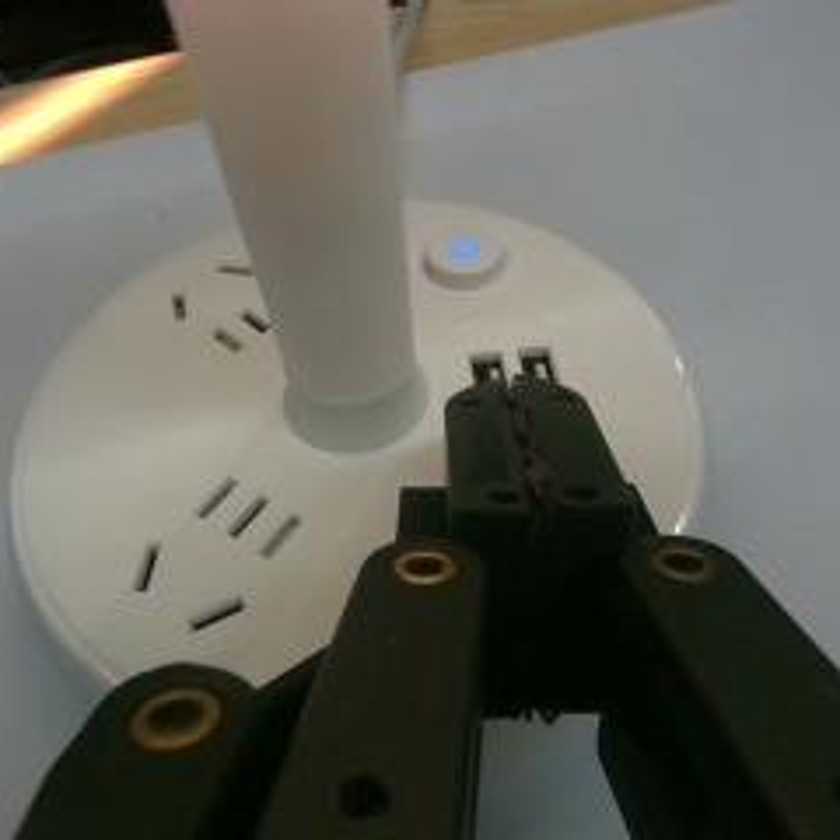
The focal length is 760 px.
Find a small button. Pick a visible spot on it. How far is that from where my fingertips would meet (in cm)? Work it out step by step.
Where the fingertips would meet: at (502, 470), depth ≈ 11.4 cm
Small button: at (467, 253), depth ≈ 14.7 cm
Forward = object depth - fingertip depth = 14.7 - 11.4 = 3.3 cm
Right of the fingertips ≈ -0.4 cm
Down from the fingertips ≈ -4.0 cm
Total distance = √(forward² + right² + down²) = √(3.3² + (-0.4)² + (-4.0)²) = 5.2 cm
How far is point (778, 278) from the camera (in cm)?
18.6
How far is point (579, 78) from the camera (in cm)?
24.7
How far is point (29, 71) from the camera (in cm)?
145.7
